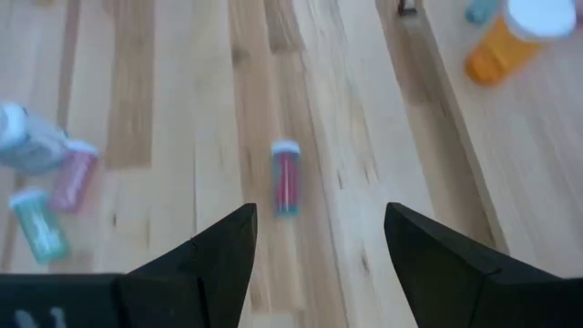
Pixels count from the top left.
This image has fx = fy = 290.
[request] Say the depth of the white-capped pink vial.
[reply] About 27.9 cm.
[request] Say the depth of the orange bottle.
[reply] About 20.0 cm.
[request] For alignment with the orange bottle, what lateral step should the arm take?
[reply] 15.5 cm to the right.
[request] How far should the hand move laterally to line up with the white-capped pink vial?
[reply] 21.8 cm to the left.
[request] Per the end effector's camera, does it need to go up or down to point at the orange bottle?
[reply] Up.
